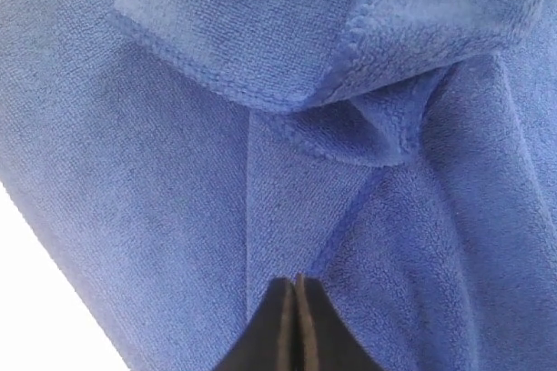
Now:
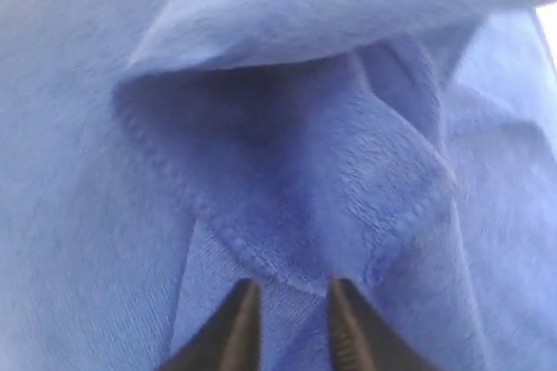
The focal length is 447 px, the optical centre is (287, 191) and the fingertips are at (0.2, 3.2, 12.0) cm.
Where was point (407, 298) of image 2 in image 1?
[459, 157]
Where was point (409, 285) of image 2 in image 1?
[458, 145]
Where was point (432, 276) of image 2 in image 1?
[479, 132]
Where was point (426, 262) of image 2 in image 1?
[472, 119]
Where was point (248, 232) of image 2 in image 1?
[294, 118]
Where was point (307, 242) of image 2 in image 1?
[351, 122]
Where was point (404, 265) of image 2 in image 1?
[448, 128]
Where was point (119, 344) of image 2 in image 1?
[205, 220]
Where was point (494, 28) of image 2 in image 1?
out of view
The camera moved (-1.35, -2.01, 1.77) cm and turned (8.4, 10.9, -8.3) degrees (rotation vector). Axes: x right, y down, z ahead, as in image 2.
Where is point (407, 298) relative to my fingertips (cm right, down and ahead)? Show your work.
In image 1: (459, 157)
Lens distortion: small
Corrected for the turn = (459, 157) rotated by (-8.4, -10.9, 8.3) degrees = (366, 241)
Shift in y = 241 - 298 = -57 px
Pixels from centre = 241 - 191 = 50 px
Depth = (focal length * move down - pixels from centre * move ahead) / shift = (447 * (-2.01) - 50 * 1.77) / (-57) = (-898.47 - 88.5) / (-57) = -986.97 / (-57) = 17.3 cm
Right of the camera = (x - centre x) * depth / focal length = (407 - 287) * 17.3 / 447 = 4.6 cm
Down from the camera = (y - centre y) * depth / focal length = (298 - 191) * 17.3 / 447 = 4.1 cm
Offset = (right, down, depth) - fingertips = (4.6, 4.1, 17.3) - (0.2, 3.2, 12.0) = (4.4, 0.9, 5.3) cm
Between the fingers? no
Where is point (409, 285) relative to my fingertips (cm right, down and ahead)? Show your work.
In image 1: (458, 145)
Lens distortion: small
Corrected for the turn = (458, 145) rotated by (-8.4, -10.9, 8.3) degrees = (366, 229)
Shift in y = 229 - 285 = -56 px
Pixels from centre = 229 - 191 = 38 px
Depth = (focal length * move down - pixels from centre * move ahead) / shift = (447 * (-2.01) - 38 * 1.77) / (-56) = (-898.47 - 67.26) / (-56) = -965.73 / (-56) = 17.2 cm
Right of the camera = (x - centre x) * depth / focal length = (409 - 287) * 17.2 / 447 = 4.7 cm
Down from the camera = (y - centre y) * depth / focal length = (285 - 191) * 17.2 / 447 = 3.6 cm
Offset = (right, down, depth) - fingertips = (4.7, 3.6, 17.2) - (0.2, 3.2, 12.0) = (4.5, 0.4, 5.2) cm
Between the fingers? no
